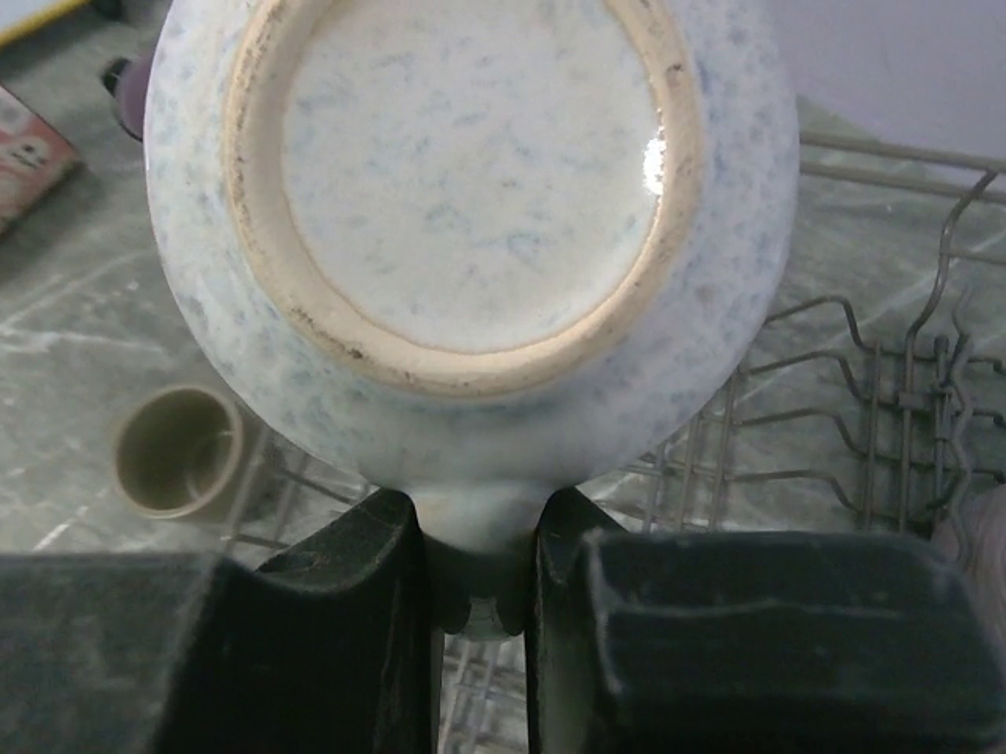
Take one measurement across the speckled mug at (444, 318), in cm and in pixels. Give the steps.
Physical size ≈ 8.7 cm
Opposite edges: (186, 318), (763, 318)
Apparent size = 763 - 186 = 577 px
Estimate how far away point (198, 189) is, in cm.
8.3
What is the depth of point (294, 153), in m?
0.07
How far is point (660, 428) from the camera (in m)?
0.10
